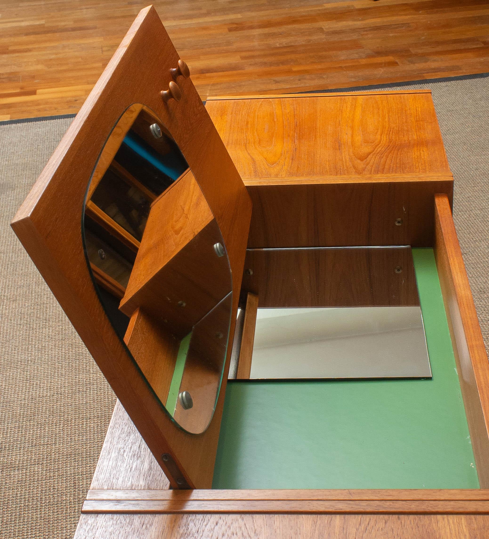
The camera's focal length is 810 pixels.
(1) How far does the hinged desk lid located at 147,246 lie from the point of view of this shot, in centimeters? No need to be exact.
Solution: Roughly 87 cm
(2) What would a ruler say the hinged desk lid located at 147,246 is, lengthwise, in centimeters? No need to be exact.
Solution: Roughly 51 cm
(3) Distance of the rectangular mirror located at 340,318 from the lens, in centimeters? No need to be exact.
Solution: Roughly 121 cm
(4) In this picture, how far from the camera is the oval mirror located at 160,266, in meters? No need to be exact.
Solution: Roughly 0.89 m
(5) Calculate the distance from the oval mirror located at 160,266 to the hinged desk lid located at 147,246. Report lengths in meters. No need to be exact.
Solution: Roughly 0.03 m
